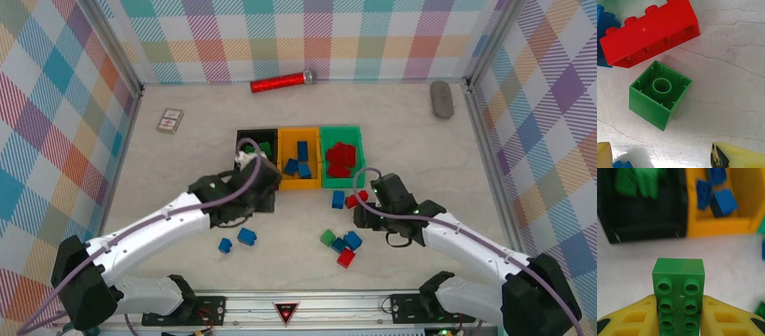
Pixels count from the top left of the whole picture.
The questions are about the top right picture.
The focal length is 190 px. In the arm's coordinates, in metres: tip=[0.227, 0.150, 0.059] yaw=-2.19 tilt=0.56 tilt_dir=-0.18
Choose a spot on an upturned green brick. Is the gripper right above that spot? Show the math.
Upturned green brick: pixel (660, 94)
Spot straight below the gripper: (677, 131)
Error right in the picture ≈ -0.006 m
Error up in the picture ≈ 0.029 m
Picture right, in the arm's axes = (cos(yaw), sin(yaw)) = (cos(-2.19), sin(-2.19)) = (-0.580, -0.814)
Picture up, in the arm's axes = (-sin(yaw), cos(yaw)) = (0.814, -0.580)
Move = error right × picture right + error up × picture up = -0.006 × (-0.580, -0.814) + 0.029 × (0.814, -0.580) = (0.027, -0.012) m
New position = tip + move = (0.227, 0.150) + (0.027, -0.012) = (0.254, 0.138) m
Length of the move = √(0.027² + (-0.012)²) = 0.030 m
Lined up (within 0.02 m)? 0.030 ≥ 0.02, so no
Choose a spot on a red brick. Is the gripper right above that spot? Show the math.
Red brick: pixel (651, 30)
Spot straight below the gripper: (677, 131)
Error right in the picture ≈ -0.009 m
Error up in the picture ≈ 0.068 m
Picture right, in the arm's axes = (cos(yaw), sin(yaw)) = (cos(-2.19), sin(-2.19)) = (-0.580, -0.814)
Picture up, in the arm's axes = (-sin(yaw), cos(yaw)) = (0.814, -0.580)
Move = error right × picture right + error up × picture up = -0.009 × (-0.580, -0.814) + 0.068 × (0.814, -0.580) = (0.061, -0.032) m
New position = tip + move = (0.227, 0.150) + (0.061, -0.032) = (0.288, 0.118) m
Length of the move = √(0.061² + (-0.032)²) = 0.069 m
Lined up (within 0.02 m)? 0.069 ≥ 0.02, so no
